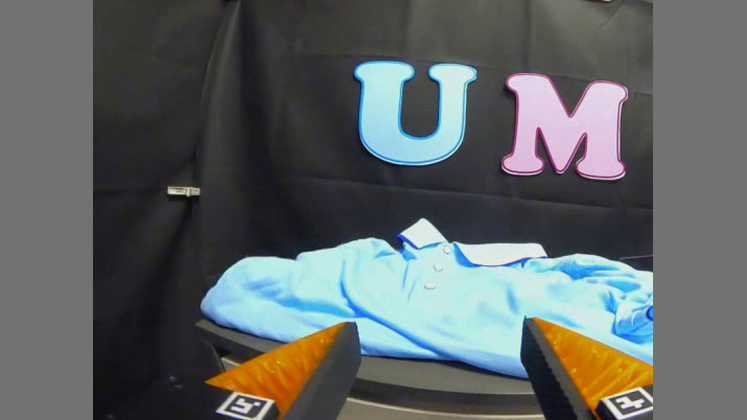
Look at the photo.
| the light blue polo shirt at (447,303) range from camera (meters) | 0.26 |
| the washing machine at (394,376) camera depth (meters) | 0.20 |
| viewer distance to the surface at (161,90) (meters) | 0.84 |
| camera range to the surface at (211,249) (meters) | 1.06 |
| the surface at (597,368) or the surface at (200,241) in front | surface at (597,368) |
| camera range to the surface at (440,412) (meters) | 0.19 |
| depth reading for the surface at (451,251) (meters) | 0.38 |
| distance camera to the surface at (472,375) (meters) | 0.19 |
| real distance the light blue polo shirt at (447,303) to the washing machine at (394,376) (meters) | 0.09 |
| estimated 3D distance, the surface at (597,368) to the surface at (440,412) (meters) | 0.14 |
